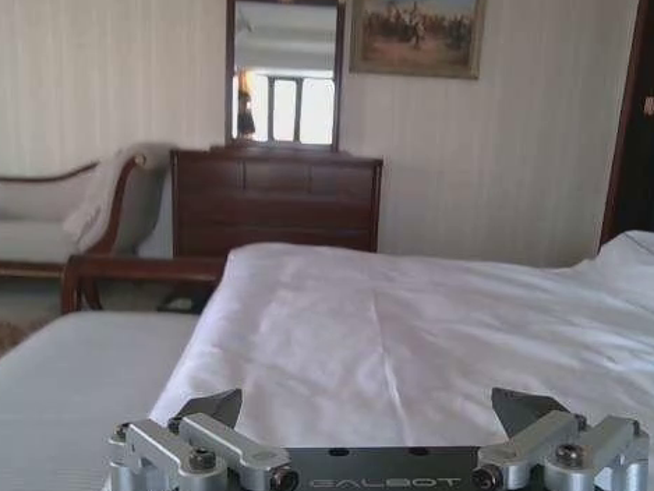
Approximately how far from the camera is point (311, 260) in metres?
1.479

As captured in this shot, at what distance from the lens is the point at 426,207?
358.3 cm

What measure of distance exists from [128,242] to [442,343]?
96.22 inches

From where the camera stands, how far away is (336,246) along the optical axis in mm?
3121

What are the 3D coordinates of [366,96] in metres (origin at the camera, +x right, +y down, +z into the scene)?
(0.244, -0.917, 3.453)

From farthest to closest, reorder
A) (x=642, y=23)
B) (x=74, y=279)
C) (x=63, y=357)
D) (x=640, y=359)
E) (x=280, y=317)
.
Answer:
1. (x=642, y=23)
2. (x=74, y=279)
3. (x=63, y=357)
4. (x=280, y=317)
5. (x=640, y=359)

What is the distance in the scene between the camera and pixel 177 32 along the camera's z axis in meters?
3.352

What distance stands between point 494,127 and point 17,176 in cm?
300.8

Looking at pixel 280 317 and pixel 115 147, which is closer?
pixel 280 317

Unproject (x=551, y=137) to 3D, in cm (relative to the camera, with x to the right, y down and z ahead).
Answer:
(144.1, -69.1, 352.5)

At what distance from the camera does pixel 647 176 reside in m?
3.392

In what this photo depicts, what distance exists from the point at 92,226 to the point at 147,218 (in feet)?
1.168

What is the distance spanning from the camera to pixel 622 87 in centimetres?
347.9

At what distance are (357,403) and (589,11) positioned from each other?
11.627 ft

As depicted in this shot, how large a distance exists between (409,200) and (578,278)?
2073mm

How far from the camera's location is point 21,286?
3288mm

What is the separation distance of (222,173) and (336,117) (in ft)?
2.747

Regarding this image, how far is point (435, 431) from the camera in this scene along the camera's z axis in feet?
1.997

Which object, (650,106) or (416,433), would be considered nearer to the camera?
(416,433)

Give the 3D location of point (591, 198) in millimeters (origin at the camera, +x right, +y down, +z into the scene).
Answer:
(1750, -307, 3598)

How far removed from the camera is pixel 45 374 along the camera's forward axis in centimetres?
113.2

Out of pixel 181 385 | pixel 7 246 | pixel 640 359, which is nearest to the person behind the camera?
pixel 181 385
